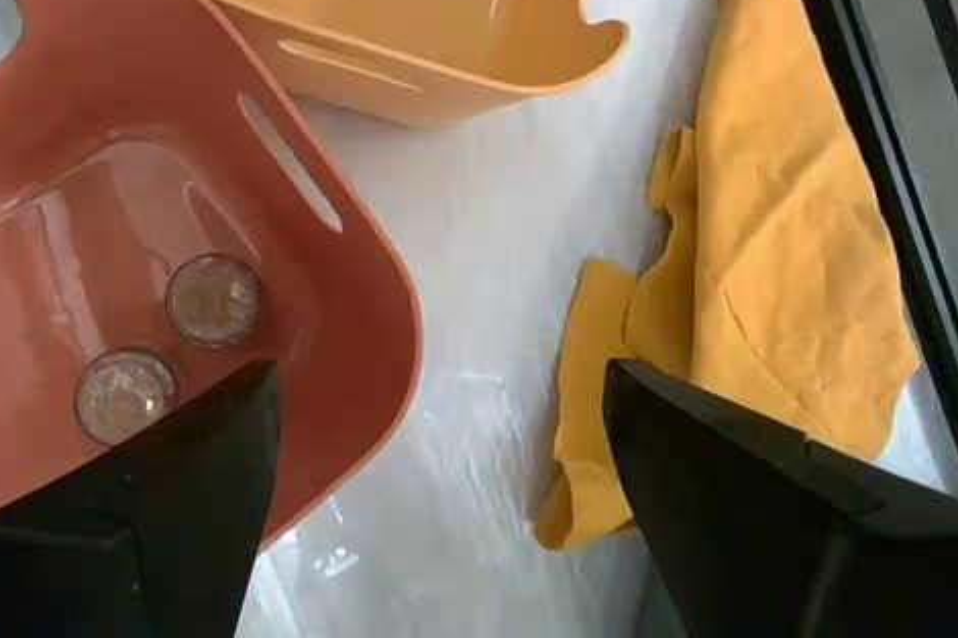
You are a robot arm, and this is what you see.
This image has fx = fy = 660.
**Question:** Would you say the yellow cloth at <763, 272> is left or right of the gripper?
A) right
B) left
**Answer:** A

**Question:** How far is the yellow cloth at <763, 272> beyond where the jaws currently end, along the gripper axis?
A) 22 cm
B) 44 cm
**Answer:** A

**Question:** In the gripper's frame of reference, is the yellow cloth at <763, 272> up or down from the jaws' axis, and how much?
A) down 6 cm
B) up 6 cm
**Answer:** A

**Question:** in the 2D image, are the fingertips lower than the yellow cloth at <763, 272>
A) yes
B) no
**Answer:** A

